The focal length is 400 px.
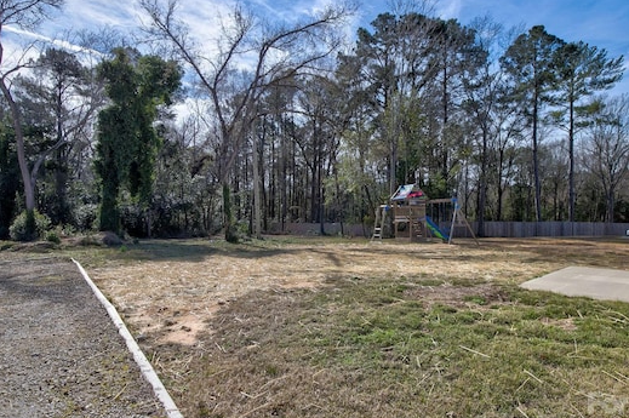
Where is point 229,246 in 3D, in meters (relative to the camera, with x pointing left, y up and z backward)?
(2.78, -1.23, -13.14)

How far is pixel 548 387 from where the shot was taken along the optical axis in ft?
7.17

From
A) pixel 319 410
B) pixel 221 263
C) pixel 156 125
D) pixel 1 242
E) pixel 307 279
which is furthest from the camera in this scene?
pixel 156 125

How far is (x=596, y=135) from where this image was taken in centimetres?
3109

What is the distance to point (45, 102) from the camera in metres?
22.6

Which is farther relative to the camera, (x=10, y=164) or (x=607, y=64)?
(x=607, y=64)

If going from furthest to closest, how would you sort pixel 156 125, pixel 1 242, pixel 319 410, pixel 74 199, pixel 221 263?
1. pixel 156 125
2. pixel 74 199
3. pixel 1 242
4. pixel 221 263
5. pixel 319 410

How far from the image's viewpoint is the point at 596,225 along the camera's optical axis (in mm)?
29040

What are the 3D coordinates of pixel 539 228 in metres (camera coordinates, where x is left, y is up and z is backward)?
(-15.66, -1.34, -27.12)

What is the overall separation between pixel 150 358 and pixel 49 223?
14.2 meters

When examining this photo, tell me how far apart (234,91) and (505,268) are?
16796 millimetres

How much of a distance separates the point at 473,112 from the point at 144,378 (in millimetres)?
27808

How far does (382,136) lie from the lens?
22.4m

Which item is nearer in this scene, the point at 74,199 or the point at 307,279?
the point at 307,279

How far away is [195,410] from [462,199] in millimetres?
34784

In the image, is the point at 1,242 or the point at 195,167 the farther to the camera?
the point at 195,167

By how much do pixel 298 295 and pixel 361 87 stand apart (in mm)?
22311

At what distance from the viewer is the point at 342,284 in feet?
17.1

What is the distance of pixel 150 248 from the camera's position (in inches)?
463

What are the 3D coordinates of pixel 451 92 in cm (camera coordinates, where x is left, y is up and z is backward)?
(-914, 776, -2609)

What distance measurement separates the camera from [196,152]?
29.4 metres

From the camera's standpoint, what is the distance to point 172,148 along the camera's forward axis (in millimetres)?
24971

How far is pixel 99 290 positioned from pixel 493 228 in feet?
86.2
